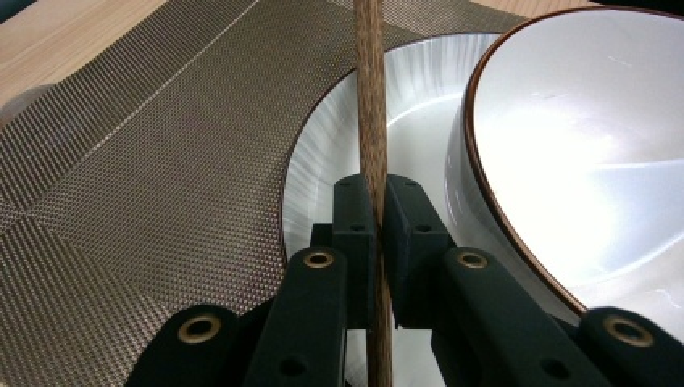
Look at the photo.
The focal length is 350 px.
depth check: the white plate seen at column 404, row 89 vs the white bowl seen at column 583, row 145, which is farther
the white plate
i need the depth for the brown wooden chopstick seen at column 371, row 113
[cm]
~11.2cm
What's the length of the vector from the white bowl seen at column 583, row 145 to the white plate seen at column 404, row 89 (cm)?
~7.9cm
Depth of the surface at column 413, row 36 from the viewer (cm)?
~21.6cm
